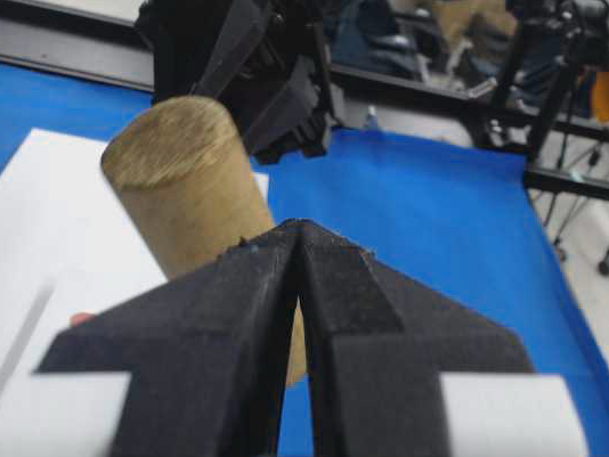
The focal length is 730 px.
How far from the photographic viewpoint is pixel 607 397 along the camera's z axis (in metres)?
0.091

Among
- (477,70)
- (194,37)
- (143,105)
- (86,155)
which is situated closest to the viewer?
(194,37)

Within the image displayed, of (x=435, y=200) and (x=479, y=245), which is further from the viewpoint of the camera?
(x=435, y=200)

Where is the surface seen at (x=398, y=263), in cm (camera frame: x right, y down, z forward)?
(7.9, 3.0, 61.2)

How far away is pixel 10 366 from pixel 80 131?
598 mm

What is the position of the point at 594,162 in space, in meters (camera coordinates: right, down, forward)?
(0.361, -0.082, 0.906)

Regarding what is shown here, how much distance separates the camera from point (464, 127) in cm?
88.7

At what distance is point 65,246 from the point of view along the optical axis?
1.734 feet

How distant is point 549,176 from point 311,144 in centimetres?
46.6

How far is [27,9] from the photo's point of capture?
832 mm

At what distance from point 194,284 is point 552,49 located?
2.993 ft

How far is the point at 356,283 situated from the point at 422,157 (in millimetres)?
703

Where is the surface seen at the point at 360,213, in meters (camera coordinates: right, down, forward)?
(0.051, -0.013, 0.660)

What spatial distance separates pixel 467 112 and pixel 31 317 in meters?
0.869

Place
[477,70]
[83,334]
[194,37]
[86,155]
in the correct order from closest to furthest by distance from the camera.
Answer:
1. [83,334]
2. [194,37]
3. [86,155]
4. [477,70]

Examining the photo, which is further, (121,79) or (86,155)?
(121,79)

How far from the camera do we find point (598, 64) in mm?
816

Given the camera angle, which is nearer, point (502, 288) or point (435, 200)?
point (502, 288)

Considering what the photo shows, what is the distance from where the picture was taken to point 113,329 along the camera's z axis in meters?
0.066

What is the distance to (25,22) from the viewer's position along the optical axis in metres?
0.822

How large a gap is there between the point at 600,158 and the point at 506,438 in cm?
94.3

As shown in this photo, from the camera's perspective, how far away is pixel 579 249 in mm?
2181

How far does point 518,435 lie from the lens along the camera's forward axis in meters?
0.053
